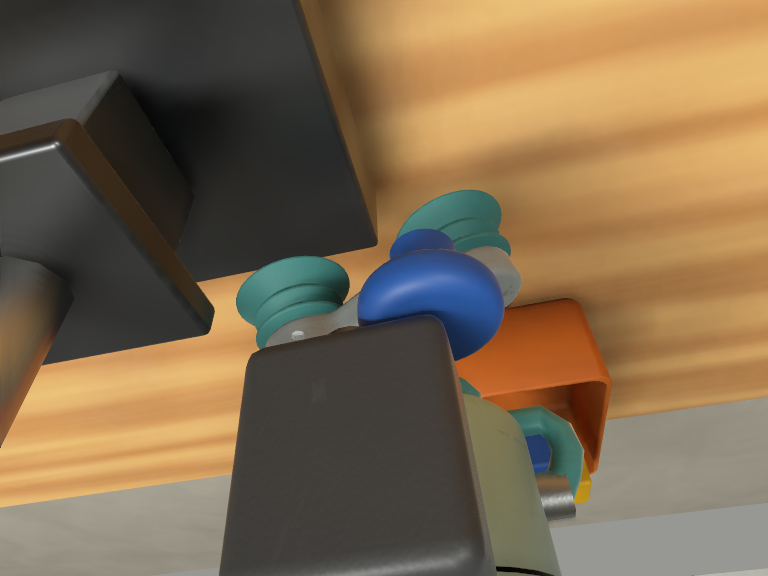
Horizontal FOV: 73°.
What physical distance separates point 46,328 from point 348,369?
7.5 centimetres

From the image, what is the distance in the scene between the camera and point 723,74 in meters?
0.180

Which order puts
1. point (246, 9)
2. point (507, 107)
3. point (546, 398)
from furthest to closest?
point (546, 398) > point (507, 107) > point (246, 9)

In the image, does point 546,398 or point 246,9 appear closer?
point 246,9

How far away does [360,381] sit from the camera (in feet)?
0.235

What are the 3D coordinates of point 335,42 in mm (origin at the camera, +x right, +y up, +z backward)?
(-16, 80, -167)

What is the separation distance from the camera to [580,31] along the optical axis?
0.168 meters

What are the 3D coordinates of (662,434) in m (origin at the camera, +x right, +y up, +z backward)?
(1.115, -0.586, -2.065)

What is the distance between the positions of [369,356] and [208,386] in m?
0.262

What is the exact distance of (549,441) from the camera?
0.106 metres

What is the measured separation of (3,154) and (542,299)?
9.00 inches

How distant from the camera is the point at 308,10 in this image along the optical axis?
0.138 meters

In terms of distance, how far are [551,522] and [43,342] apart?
3089mm

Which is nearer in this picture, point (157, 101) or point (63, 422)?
point (157, 101)

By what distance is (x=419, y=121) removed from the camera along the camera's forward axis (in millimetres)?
189

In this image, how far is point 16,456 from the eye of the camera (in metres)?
0.364

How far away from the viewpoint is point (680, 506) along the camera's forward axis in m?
2.666

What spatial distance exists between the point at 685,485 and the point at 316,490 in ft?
9.674

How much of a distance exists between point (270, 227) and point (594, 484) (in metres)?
2.626

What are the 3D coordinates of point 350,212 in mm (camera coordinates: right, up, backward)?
(-11, 26, -176)

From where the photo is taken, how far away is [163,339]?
135 millimetres

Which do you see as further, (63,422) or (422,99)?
(63,422)

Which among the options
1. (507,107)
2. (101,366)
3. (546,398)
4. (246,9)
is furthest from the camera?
(546,398)
